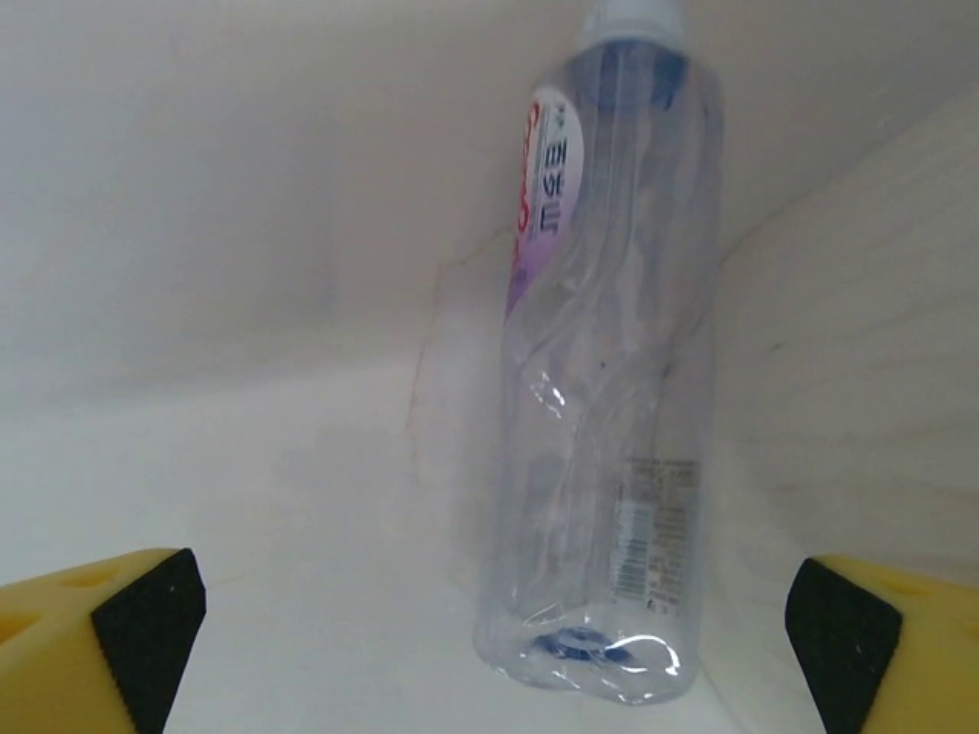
The estimated width of the label @ [658, 490] is 2 cm.
The physical length of the label @ [658, 490] comes to roughly 4 cm.
The camera is separated from the bottle by 18 cm.
The label @ [658, 490] has a depth from the camera of 19 cm.
